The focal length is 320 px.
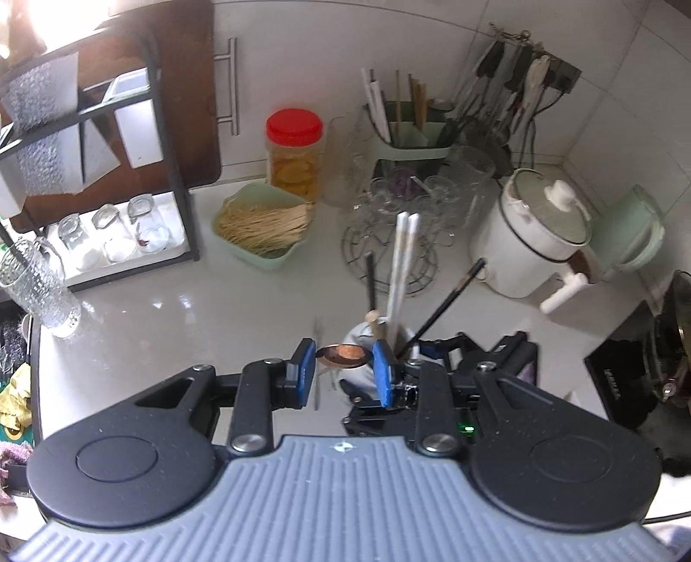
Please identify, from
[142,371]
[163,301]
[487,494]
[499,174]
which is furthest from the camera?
[499,174]

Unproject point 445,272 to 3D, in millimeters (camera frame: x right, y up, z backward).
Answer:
(183, 2, -575)

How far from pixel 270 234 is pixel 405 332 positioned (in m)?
0.25

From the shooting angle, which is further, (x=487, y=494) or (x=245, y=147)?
(x=245, y=147)

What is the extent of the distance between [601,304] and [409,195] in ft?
1.93

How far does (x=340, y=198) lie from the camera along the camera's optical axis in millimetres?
607

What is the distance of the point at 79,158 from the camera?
0.27m

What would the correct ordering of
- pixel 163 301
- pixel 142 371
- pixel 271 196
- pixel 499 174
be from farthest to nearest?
pixel 499 174 > pixel 271 196 > pixel 163 301 > pixel 142 371

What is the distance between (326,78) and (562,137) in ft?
2.72

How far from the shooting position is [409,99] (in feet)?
1.86

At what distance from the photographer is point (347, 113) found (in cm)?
54.9

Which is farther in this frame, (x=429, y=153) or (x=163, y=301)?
(x=429, y=153)

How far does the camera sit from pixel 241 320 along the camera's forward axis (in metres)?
0.46

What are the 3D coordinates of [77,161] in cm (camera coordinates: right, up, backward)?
(-32.5, 13.6, -27.5)

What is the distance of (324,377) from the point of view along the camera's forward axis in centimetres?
43.6

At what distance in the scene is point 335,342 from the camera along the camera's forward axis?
1.531 ft

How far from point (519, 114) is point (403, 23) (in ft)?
0.97

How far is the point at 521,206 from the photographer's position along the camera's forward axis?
437 millimetres

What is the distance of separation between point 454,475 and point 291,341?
421 millimetres

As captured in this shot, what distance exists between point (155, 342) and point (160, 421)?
1.397 feet

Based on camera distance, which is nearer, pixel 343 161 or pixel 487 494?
pixel 487 494

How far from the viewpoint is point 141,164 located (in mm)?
331

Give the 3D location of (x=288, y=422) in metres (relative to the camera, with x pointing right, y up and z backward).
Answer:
(-0.074, -0.195, -0.389)
